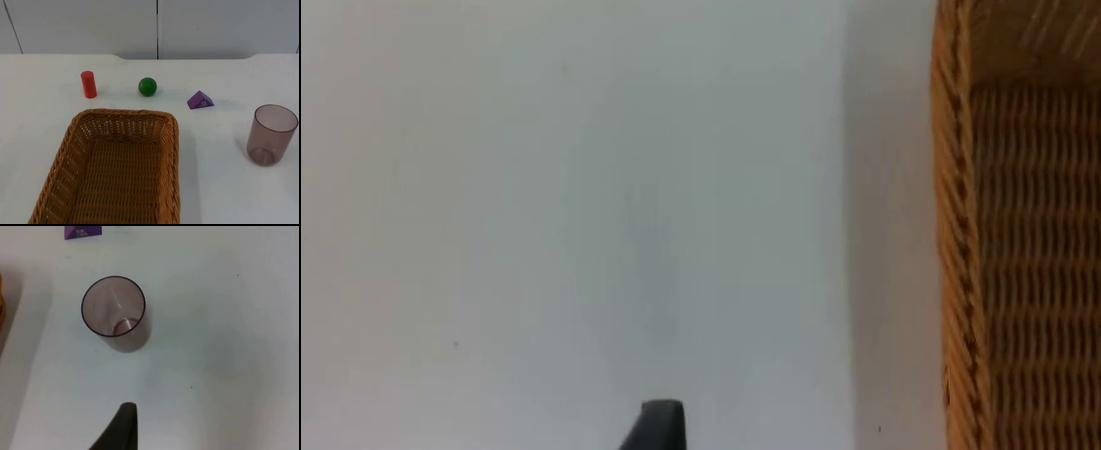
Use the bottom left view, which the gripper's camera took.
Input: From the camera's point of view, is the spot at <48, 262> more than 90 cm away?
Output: No
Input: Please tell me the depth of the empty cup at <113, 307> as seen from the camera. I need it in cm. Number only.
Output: 36.8
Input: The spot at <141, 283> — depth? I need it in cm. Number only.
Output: 41.5
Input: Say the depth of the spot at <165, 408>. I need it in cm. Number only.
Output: 36.3
